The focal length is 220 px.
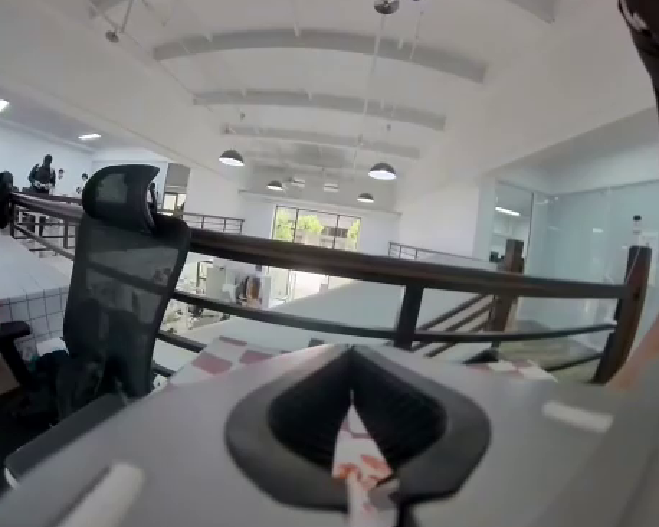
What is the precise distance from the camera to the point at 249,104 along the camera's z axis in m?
3.374

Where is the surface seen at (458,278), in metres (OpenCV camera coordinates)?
(0.367, 0.050, 0.565)

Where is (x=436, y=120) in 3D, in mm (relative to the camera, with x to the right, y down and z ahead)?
(2020, -2686, 3289)

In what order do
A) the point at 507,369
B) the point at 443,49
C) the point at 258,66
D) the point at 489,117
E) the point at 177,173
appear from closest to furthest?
1. the point at 507,369
2. the point at 443,49
3. the point at 489,117
4. the point at 258,66
5. the point at 177,173

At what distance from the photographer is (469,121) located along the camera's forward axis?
2.634m

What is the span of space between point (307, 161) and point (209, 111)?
253.5cm

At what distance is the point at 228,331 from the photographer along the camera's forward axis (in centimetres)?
211.2

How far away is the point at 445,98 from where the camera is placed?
8.784ft

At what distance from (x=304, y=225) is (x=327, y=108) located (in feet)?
8.749

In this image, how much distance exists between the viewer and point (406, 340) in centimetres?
60.9

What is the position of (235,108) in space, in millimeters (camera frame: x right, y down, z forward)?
(-1986, -3093, 3608)

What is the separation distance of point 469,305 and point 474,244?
4.311 ft

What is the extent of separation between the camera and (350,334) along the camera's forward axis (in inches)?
24.67

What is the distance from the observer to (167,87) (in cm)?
265.4

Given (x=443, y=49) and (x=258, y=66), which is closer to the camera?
(x=443, y=49)

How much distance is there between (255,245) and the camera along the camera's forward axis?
590mm

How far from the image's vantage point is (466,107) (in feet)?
8.744

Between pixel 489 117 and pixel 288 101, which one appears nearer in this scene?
pixel 489 117

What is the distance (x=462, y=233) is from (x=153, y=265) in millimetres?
3810

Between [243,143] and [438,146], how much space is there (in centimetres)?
457.7

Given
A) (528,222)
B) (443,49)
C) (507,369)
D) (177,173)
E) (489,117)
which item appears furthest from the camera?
(177,173)

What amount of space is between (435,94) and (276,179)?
4.039m
